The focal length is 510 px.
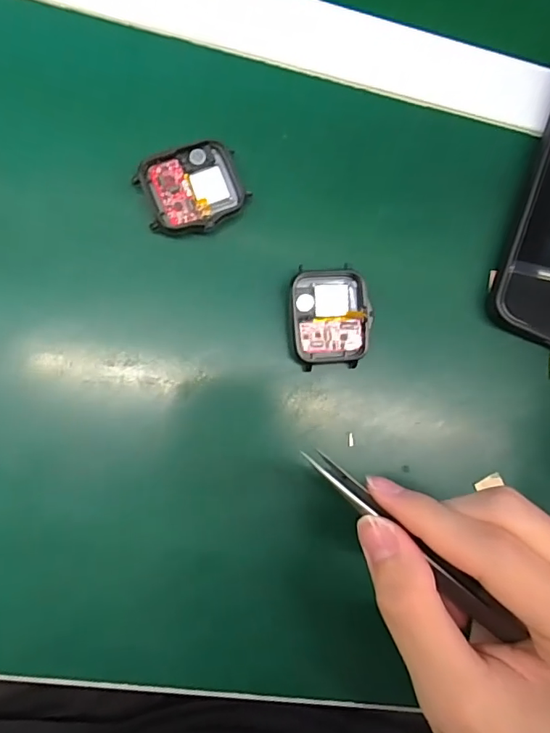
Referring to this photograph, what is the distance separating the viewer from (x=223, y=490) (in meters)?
0.263

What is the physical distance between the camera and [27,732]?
370 mm

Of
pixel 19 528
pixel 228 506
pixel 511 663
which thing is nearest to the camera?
pixel 511 663

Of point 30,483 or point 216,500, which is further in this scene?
point 216,500

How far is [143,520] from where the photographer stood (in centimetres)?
25.2

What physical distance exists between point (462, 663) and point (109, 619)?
0.500 feet

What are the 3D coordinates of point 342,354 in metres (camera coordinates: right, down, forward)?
(0.033, -0.006, 0.245)

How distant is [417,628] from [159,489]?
0.455ft

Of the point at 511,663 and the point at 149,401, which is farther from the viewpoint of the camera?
the point at 149,401

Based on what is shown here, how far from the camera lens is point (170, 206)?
0.235 metres

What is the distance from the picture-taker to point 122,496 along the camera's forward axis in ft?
0.826

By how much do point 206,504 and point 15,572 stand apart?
0.293ft

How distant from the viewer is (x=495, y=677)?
0.574 feet

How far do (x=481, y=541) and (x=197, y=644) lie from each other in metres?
0.140

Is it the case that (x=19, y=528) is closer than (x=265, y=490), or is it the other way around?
(x=19, y=528)

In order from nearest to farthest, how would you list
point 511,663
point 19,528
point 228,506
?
point 511,663 → point 19,528 → point 228,506

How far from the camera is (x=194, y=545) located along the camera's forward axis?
0.831 ft

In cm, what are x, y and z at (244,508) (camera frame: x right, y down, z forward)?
(-1.6, 7.3, 26.1)

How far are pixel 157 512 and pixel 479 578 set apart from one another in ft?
0.497

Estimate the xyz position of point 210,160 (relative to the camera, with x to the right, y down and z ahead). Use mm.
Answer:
(-30, -97, 239)

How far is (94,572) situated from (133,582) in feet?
0.060

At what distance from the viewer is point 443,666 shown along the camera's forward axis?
0.171m

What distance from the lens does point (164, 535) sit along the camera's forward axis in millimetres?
252
